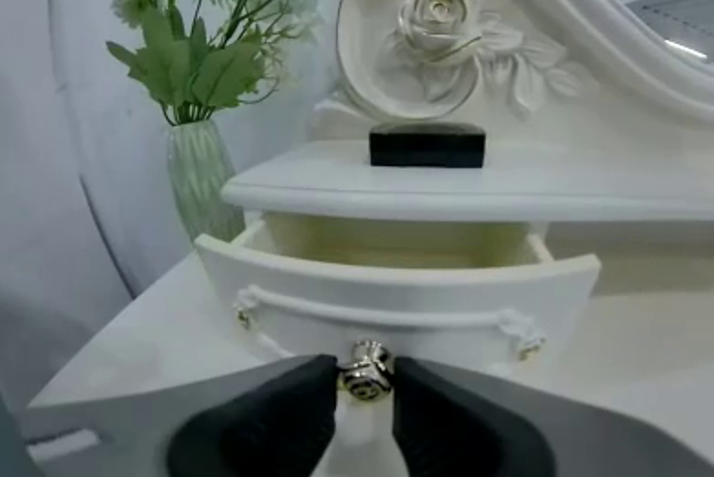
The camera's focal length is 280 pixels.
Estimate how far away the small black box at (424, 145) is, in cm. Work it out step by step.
Actual span ≈ 6.4 cm
Opposite edges: (369, 144), (484, 147)
Span in the image = √((484 − 369)² + (147 − 144)²) = 115 px
Distance from the camera = focal length × actual span / span in the image = 280 × 6.4 / 115 = 15.6 cm
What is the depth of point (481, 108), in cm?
21.4
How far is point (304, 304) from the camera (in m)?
0.107
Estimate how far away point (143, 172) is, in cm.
41.2
